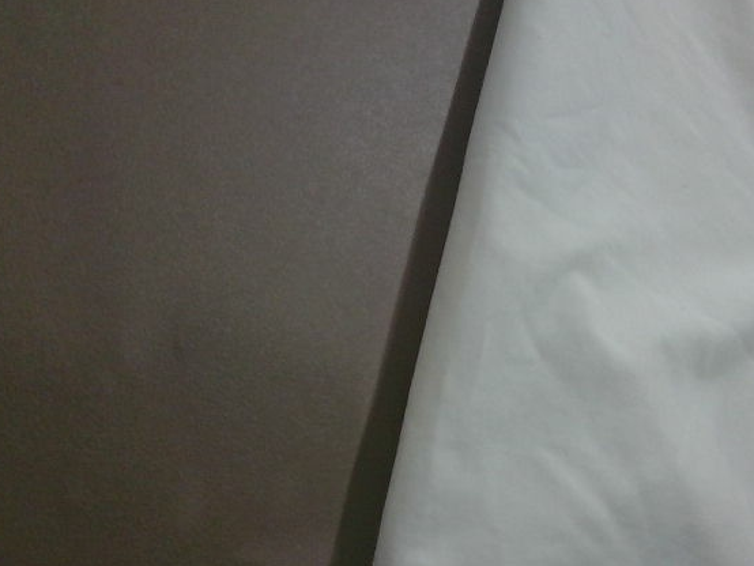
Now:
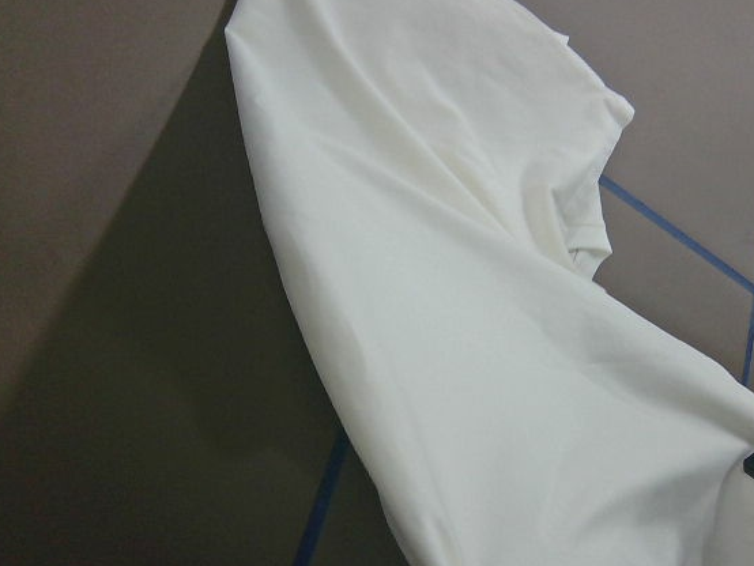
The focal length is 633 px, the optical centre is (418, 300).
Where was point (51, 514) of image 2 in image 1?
out of view
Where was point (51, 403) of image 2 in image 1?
out of view
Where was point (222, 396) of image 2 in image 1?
out of view
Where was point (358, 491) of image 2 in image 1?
out of view
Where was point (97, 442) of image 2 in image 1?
out of view
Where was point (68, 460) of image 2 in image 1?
out of view
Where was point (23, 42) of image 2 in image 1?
out of view
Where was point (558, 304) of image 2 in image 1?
out of view
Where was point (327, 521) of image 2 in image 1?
out of view
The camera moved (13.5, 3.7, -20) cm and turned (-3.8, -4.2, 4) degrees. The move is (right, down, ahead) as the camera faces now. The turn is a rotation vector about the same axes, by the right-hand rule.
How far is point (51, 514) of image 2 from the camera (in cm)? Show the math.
Match in image 1: out of view, so can't triangulate
Depth: about 32.9 cm
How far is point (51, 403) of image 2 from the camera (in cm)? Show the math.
Match in image 1: out of view, so can't triangulate
Depth: about 33.3 cm
